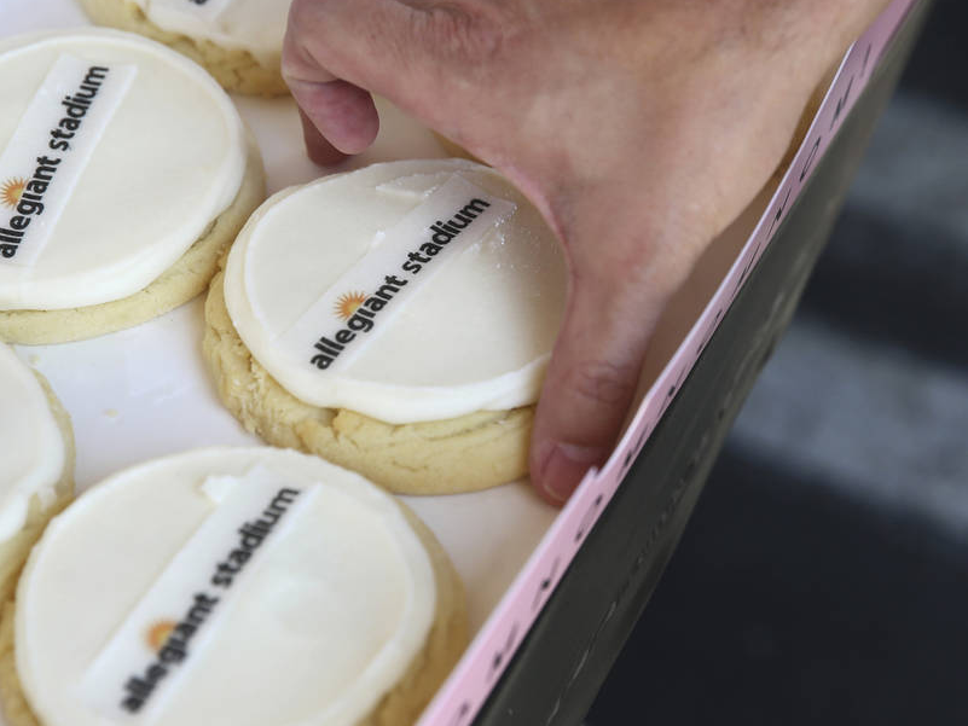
**Tell me the distance between the camera and the white logo strip seen at x=393, y=272. [centimeters] Tell me briefly.**
I'd say 43.7 centimetres.

